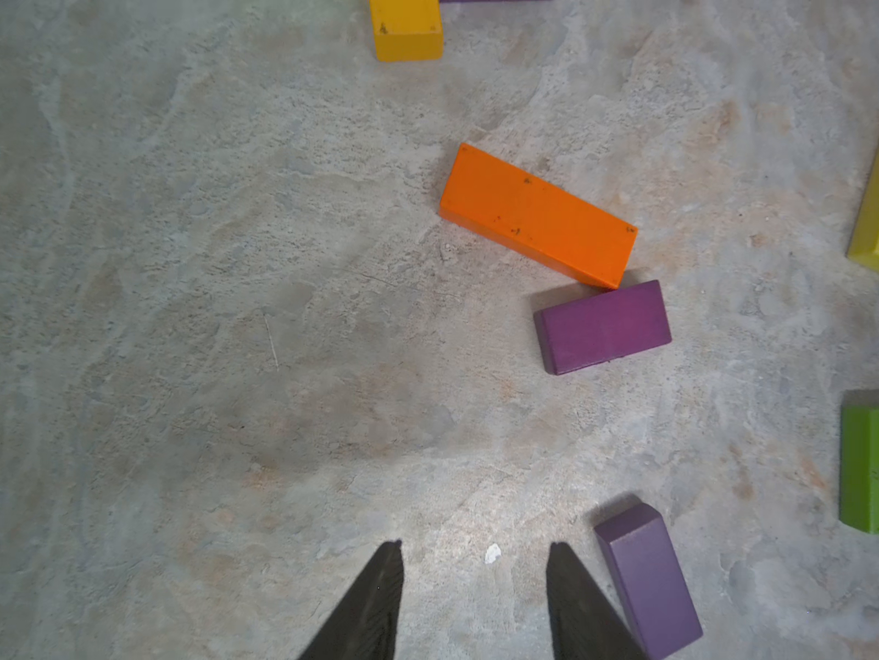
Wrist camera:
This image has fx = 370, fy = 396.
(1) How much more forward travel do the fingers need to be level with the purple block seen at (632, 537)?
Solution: About 51 millimetres, forward only.
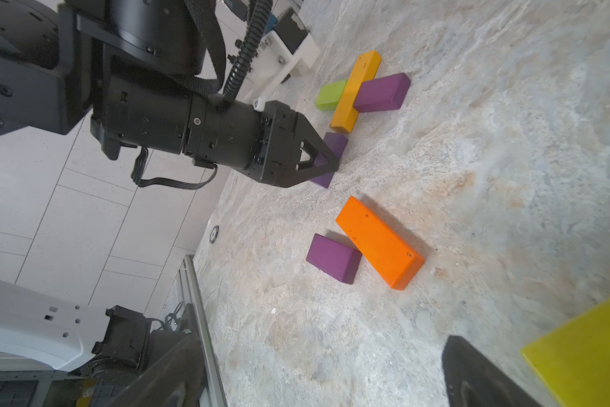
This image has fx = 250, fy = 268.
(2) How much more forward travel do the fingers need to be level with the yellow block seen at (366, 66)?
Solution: About 268 millimetres, forward only.
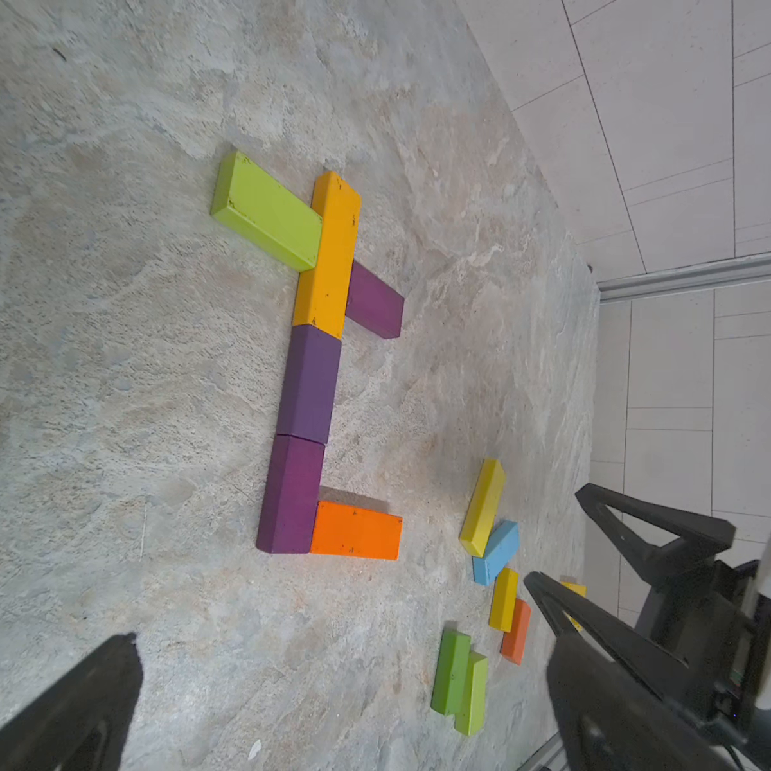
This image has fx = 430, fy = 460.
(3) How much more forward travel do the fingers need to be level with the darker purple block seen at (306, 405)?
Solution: About 152 millimetres, forward only.
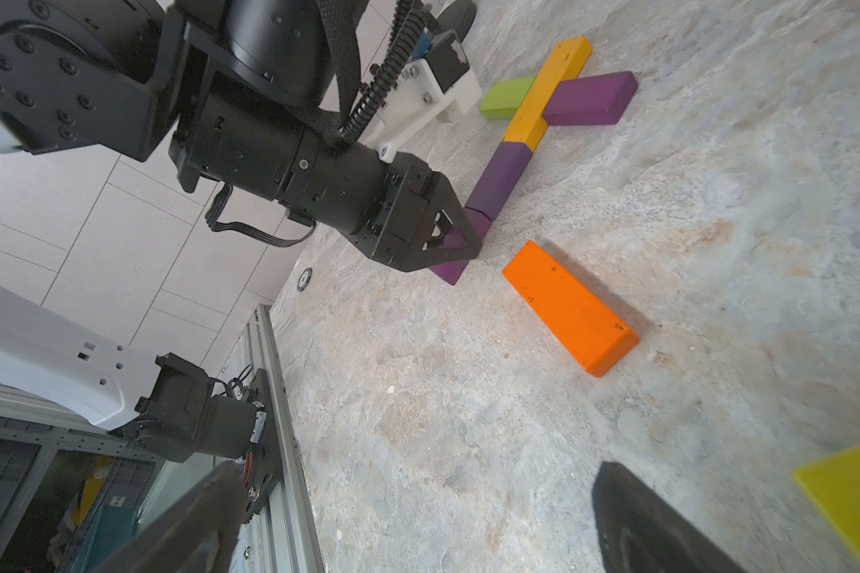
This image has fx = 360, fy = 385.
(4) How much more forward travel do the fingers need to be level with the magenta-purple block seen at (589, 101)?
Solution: About 216 millimetres, forward only.
